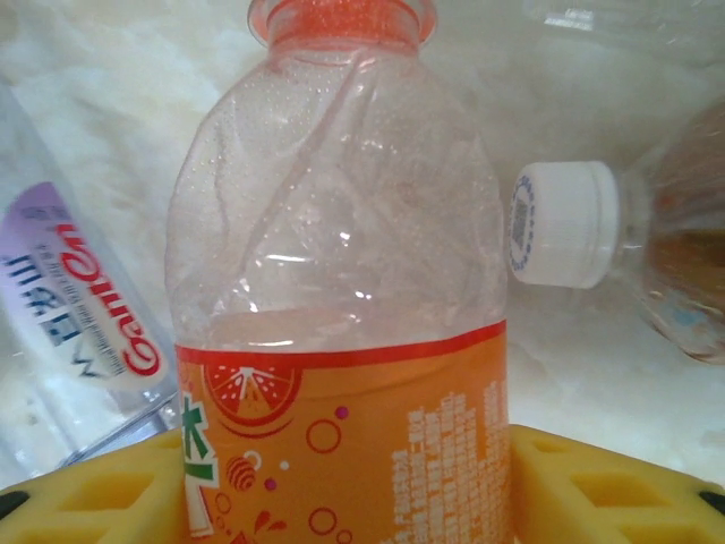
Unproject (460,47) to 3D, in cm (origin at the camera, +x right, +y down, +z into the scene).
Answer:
(3.1, -7.2, 13.9)

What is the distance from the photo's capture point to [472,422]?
0.064 meters

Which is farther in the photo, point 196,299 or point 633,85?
point 633,85

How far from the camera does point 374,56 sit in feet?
0.257

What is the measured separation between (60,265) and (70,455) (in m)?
0.047

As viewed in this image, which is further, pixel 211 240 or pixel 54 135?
pixel 54 135

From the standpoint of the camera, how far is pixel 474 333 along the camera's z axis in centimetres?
6.4

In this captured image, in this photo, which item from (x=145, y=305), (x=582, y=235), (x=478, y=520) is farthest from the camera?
(x=145, y=305)

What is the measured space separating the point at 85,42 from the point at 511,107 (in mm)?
143

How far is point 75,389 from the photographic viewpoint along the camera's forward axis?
10.9 cm

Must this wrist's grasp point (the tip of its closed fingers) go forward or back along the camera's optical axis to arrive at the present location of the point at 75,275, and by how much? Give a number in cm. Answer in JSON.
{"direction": "forward", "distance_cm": 2.2}

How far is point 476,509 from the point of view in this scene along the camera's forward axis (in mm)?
63

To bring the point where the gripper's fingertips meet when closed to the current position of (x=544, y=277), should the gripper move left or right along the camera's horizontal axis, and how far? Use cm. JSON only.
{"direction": "right", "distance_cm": 4.2}

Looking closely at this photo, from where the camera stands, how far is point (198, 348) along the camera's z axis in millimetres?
59

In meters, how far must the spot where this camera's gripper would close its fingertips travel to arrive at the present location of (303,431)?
0.043

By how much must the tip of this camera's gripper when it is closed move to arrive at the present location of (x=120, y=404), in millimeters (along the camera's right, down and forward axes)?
(-62, -3, 19)

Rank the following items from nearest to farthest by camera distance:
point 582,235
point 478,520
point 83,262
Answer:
point 478,520
point 582,235
point 83,262

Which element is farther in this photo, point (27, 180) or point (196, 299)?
point (27, 180)

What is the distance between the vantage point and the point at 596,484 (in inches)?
2.76

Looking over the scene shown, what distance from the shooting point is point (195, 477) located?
6.1cm

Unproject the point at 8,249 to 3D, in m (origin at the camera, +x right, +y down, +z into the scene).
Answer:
(-0.087, -0.007, 0.108)

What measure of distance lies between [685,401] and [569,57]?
4.56 inches

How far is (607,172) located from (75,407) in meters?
0.138

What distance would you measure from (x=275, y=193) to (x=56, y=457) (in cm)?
9.3

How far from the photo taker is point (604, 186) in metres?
0.096

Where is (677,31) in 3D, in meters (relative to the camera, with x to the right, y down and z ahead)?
(0.095, -0.074, 0.133)
